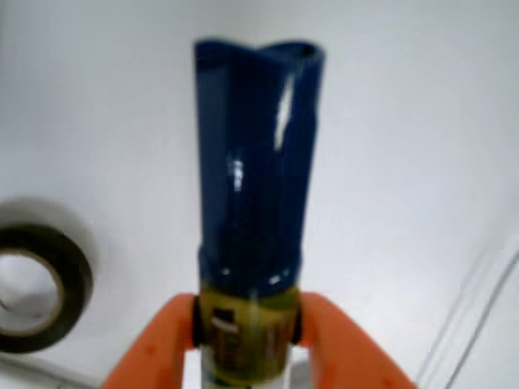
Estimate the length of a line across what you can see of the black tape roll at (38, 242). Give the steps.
Actual span ≈ 6.6 cm
Edge pixels: (20, 225), (20, 352)
Span in pixels = 352 - 225 = 127 px
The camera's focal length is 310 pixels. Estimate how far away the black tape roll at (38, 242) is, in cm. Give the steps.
Distance = focal length × actual span / span in pixels = 310 × 6.6 / 127 = 16.1 cm
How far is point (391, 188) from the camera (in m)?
0.19
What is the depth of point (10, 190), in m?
0.16
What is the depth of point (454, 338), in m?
0.22
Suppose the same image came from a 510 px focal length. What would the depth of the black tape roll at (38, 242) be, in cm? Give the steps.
Distance = focal length × actual span / span in pixels = 510 × 6.6 / 127 = 26.5 cm
